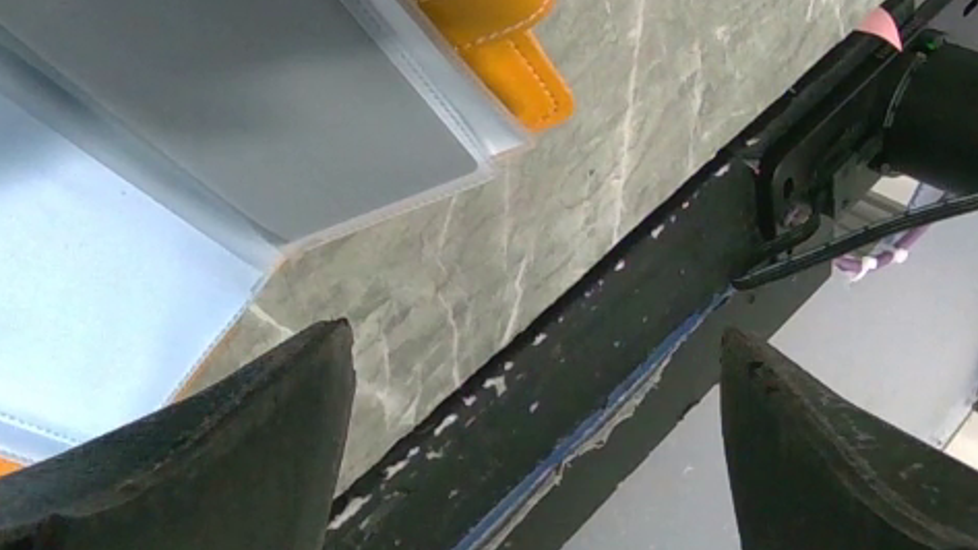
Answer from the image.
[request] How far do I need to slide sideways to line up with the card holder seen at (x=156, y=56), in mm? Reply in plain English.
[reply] The left/right displacement of the card holder seen at (x=156, y=56) relative to the tool tip is 67 mm to the left.
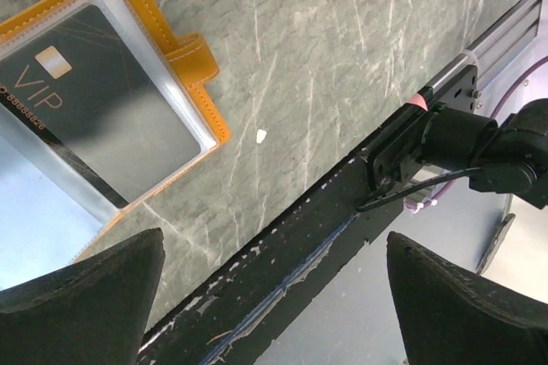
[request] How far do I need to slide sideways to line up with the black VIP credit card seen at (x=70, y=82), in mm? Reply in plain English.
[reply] The left/right displacement of the black VIP credit card seen at (x=70, y=82) relative to the tool tip is 87 mm to the left.
